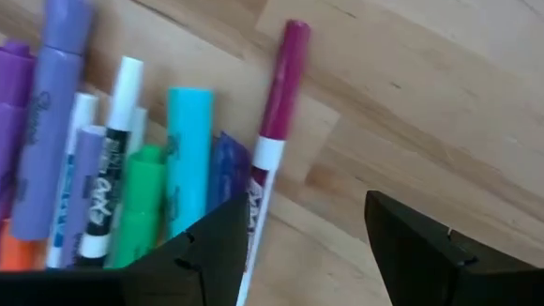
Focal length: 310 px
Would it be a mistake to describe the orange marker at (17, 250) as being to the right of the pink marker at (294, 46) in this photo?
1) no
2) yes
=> 2
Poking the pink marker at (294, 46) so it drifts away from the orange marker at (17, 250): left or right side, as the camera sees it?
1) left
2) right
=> 1
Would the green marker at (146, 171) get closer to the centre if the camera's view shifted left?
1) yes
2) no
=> 1
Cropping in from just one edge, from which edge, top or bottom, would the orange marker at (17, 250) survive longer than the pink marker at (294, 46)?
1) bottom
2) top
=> 2
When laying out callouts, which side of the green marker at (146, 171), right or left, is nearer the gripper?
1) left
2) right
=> 2
